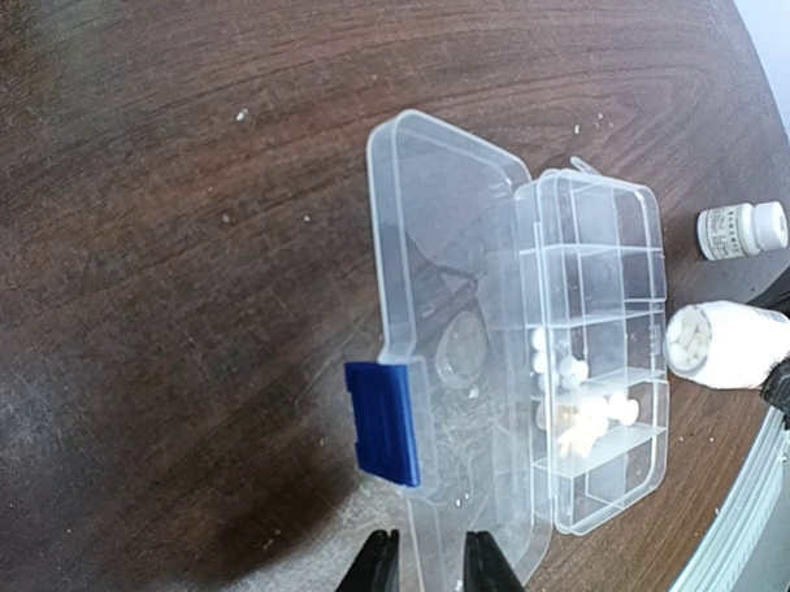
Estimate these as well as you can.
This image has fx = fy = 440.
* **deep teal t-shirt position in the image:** can't see any deep teal t-shirt
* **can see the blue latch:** yes
